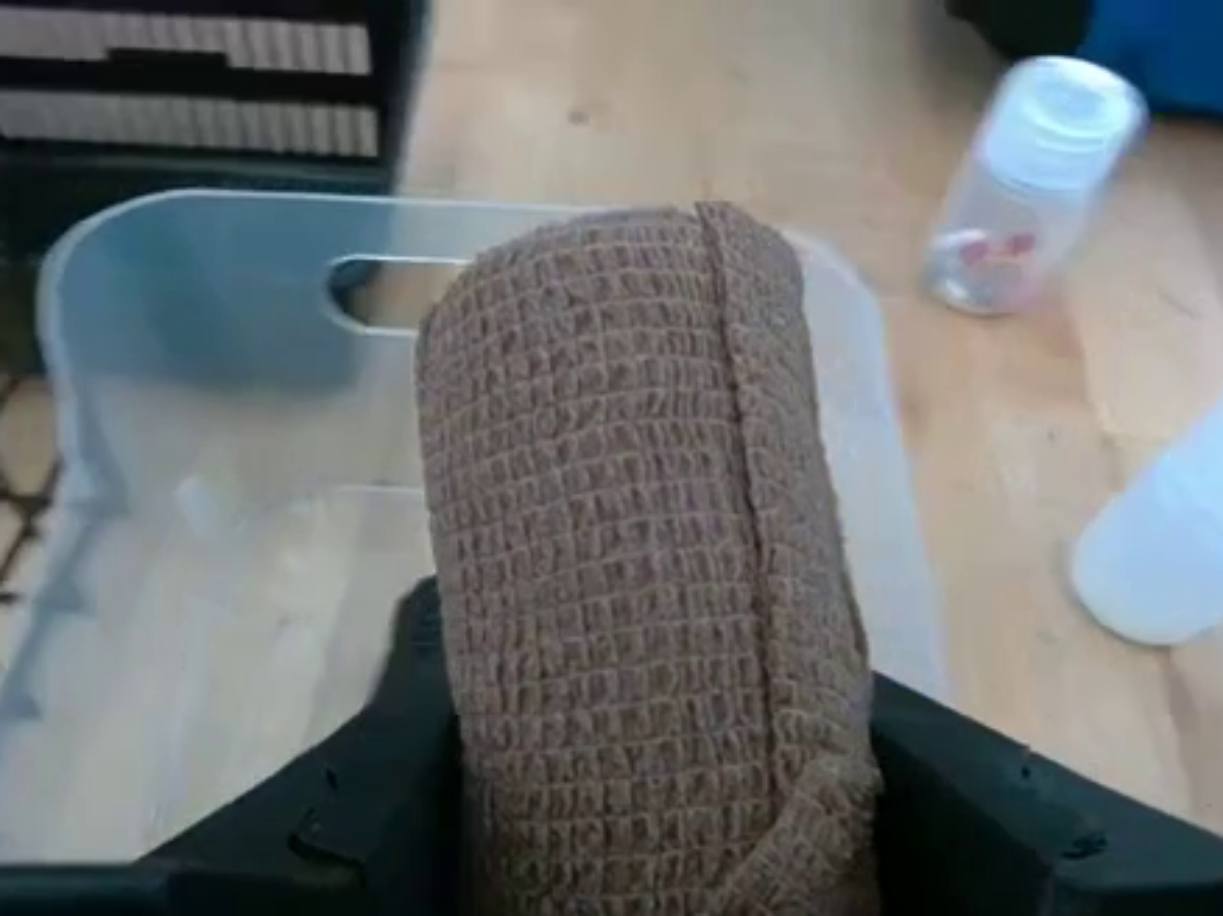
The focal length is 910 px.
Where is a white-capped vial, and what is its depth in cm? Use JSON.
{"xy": [1062, 121], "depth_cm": 21.9}
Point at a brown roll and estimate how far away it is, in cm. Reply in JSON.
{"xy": [651, 624], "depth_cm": 7.5}
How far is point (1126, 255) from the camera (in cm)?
27.3
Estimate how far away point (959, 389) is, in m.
0.24
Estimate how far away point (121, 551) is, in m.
0.18
